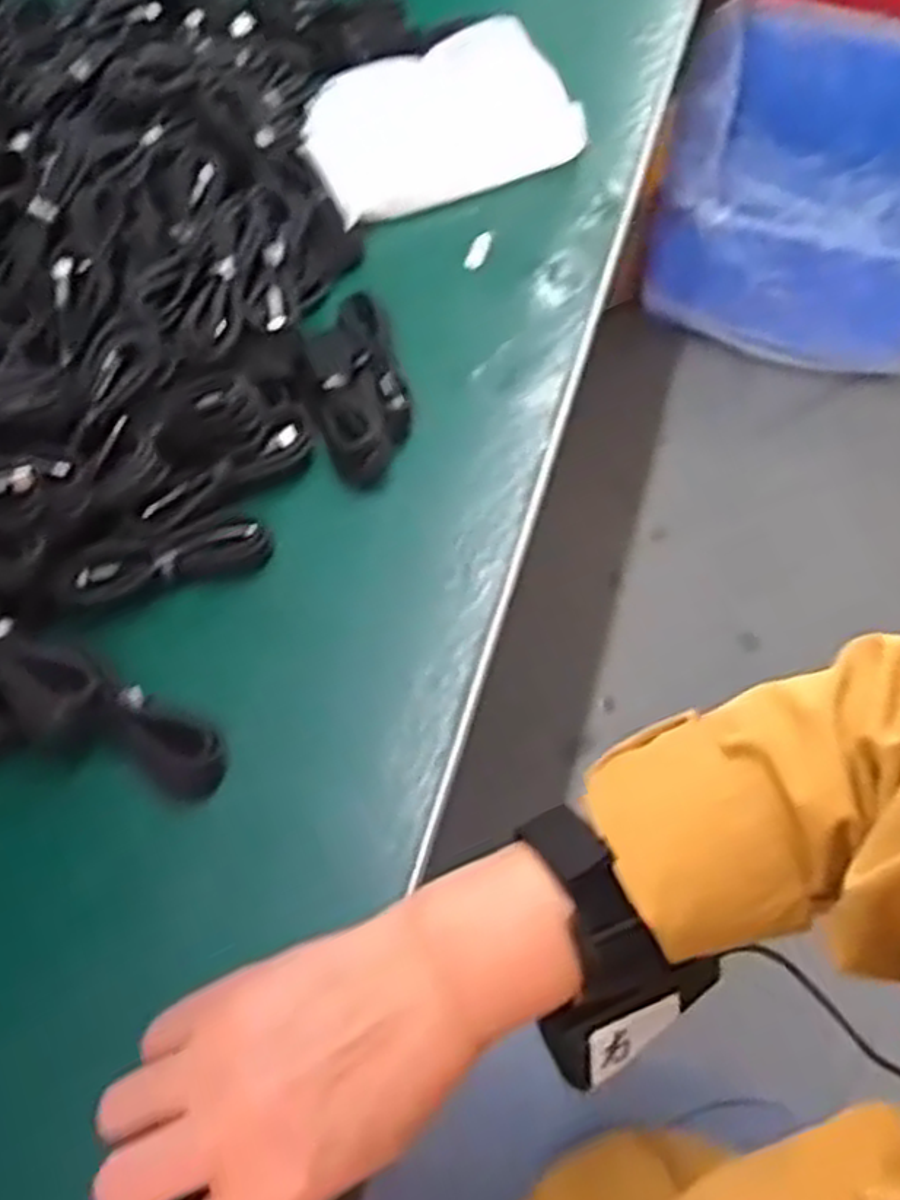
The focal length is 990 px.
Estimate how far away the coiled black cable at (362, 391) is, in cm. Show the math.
Edge pixels: (333, 313), (386, 477)
Physical size ≈ 10.2 cm
Size in the image = √((386 - 333)² + (477 - 313)²) = 172 px
Distance = focal length × physical size / size in the image = 990 × 10.2 / 172 = 58.7 cm
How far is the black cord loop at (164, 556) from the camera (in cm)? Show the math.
Edge pixels: (57, 585), (272, 538)
Physical size ≈ 11.7 cm
Size in the image = √((272 - 57)² + (585 - 538)²) = 220 px
Distance = focal length × physical size / size in the image = 990 × 11.7 / 220 = 52.6 cm
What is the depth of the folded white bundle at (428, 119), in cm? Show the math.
Edge pixels: (312, 167), (559, 73)
Physical size ≈ 18.4 cm
Size in the image = √((559 - 312)² + (167 - 73)²) = 264 px
Distance = focal length × physical size / size in the image = 990 × 18.4 / 264 = 69.0 cm
